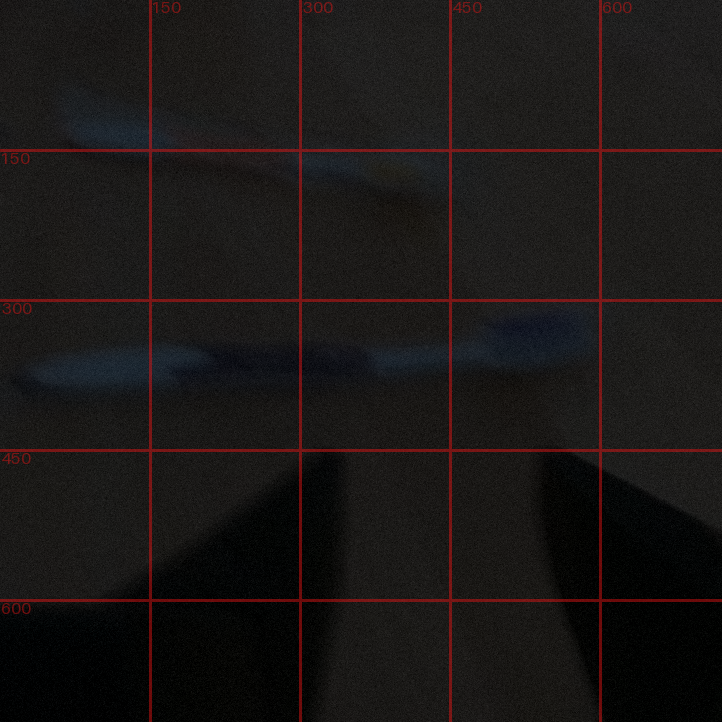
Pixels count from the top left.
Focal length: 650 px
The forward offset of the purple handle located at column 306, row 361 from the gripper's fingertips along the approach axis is 8.8 centimeters.
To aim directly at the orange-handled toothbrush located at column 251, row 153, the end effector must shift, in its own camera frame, up.
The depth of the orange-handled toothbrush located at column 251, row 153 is 26.0 centimeters.
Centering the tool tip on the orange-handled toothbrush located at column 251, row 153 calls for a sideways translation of 6.2 centimeters left.
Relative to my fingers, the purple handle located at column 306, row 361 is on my left.
